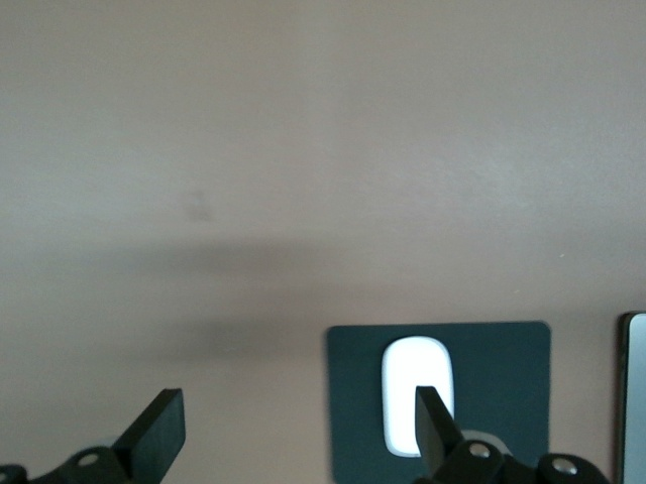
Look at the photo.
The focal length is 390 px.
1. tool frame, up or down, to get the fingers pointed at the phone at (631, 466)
Down.
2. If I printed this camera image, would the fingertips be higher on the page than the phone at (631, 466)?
Yes.
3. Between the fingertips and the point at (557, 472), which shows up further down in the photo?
The point at (557, 472).
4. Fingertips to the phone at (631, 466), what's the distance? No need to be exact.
About 15 inches.
